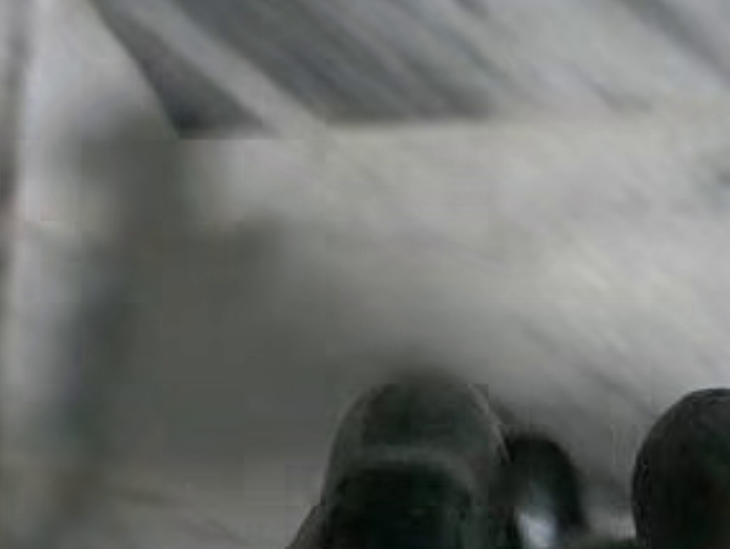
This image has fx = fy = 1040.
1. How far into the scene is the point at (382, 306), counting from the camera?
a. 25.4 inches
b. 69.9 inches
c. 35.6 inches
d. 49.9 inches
a.
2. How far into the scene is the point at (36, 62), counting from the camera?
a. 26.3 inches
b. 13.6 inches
a.
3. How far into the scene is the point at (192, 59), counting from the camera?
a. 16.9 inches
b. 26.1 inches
b.
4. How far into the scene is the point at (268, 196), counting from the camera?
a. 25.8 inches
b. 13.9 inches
a.
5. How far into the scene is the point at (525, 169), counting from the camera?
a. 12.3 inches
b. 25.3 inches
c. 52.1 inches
b.
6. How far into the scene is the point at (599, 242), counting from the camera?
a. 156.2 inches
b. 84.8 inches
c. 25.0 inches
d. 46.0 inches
c.
